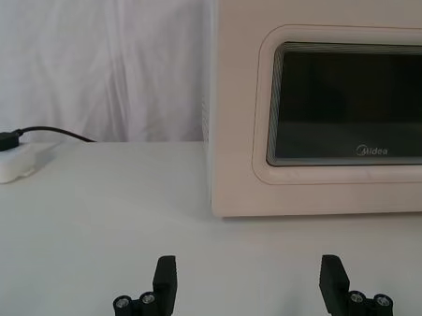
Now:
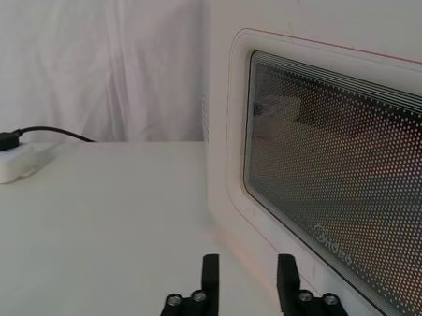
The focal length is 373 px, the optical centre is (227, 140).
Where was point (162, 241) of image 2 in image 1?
[162, 240]
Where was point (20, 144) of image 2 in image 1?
[20, 144]
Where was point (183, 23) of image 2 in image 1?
[183, 23]
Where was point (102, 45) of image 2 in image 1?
[102, 45]
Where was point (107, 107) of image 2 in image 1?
[106, 107]
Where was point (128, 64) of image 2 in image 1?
[128, 64]
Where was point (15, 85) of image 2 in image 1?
[15, 85]
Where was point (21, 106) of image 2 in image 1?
[20, 106]
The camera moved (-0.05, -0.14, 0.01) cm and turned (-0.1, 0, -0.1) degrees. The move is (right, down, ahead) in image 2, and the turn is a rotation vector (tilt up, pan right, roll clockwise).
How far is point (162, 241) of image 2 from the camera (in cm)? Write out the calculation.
In image 1: (162, 240)
Lens distortion: small
Corrected for the turn = (162, 240) rotated by (0.1, 0, 0.1) degrees = (162, 239)
Shift in y = 239 - 241 = -2 px, too small to triangulate
Depth by eye ~ 37.4 cm
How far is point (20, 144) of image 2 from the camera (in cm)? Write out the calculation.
In image 1: (20, 144)
Lens distortion: small
Corrected for the turn = (20, 144) rotated by (0.1, 0, 0.1) degrees = (20, 143)
Shift in y = 143 - 144 = -1 px, too small to triangulate
Depth by eye ~ 51.9 cm
